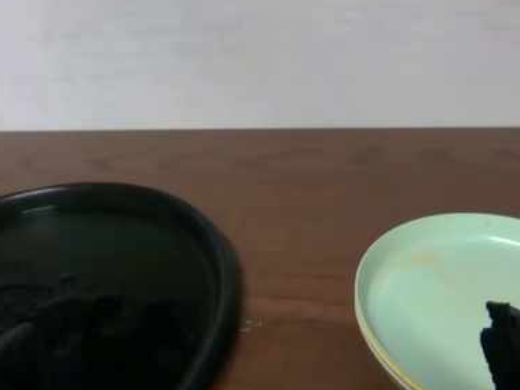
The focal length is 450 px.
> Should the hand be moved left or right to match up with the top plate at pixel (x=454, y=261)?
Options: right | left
right
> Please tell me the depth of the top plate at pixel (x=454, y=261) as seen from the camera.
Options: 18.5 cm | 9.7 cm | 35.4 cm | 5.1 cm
35.4 cm
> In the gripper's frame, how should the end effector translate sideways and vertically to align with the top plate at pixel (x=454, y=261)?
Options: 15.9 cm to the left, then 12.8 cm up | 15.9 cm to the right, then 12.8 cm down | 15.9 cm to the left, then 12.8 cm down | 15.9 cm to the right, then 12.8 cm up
15.9 cm to the right, then 12.8 cm down
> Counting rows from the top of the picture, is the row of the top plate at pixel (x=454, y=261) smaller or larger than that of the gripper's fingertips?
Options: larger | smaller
smaller
